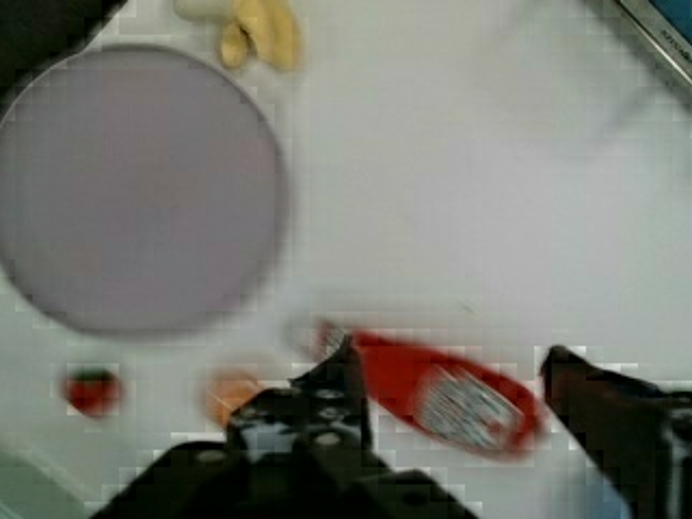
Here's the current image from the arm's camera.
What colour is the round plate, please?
The round plate is a purplish grey.
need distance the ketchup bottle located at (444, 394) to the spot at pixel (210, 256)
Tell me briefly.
It comes to 16.6 cm.
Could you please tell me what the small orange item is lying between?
It is lying between the small red item with a green top and the gripper's black finger.
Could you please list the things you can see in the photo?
There is a round plate, a red bottle-shaped item with a label, a small red item with a dark green top, an orange item, a yellow item, part of a blue and silver object, and black gripper fingers.
